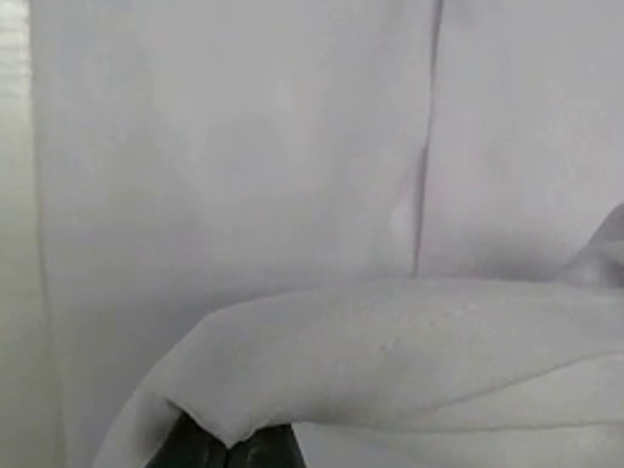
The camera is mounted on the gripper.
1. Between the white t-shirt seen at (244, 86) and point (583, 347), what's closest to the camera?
Point (583, 347)
